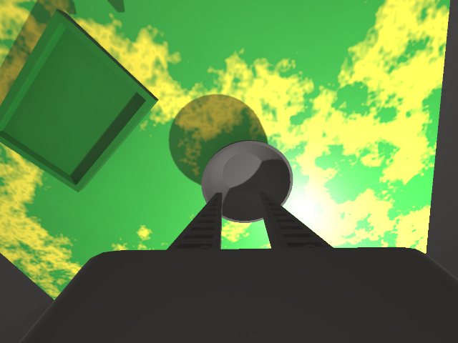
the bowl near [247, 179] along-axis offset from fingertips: 10.0 cm
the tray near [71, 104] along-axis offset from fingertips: 9.1 cm
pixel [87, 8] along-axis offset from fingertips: 9.3 cm
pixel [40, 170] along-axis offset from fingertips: 9.4 cm
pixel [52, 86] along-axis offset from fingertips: 9.0 cm
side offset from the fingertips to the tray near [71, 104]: left by 16.7 cm
